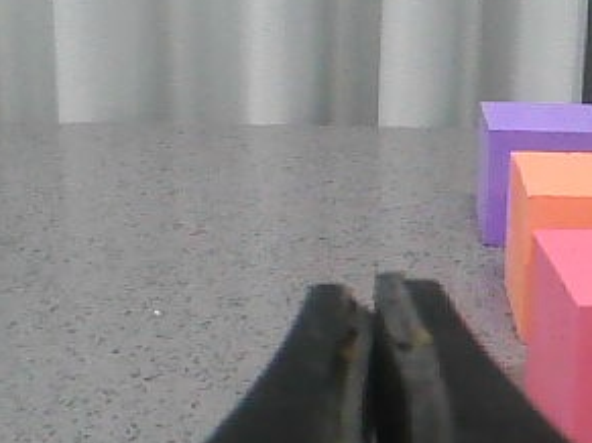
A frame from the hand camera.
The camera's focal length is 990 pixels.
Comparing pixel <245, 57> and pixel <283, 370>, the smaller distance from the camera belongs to pixel <283, 370>.
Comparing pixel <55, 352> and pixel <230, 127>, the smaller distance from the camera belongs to pixel <55, 352>.
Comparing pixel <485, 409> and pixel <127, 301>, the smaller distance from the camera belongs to pixel <485, 409>.
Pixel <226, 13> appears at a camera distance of 721 mm.
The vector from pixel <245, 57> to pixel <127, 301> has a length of 326 mm.
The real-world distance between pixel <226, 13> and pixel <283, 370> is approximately 645 mm.
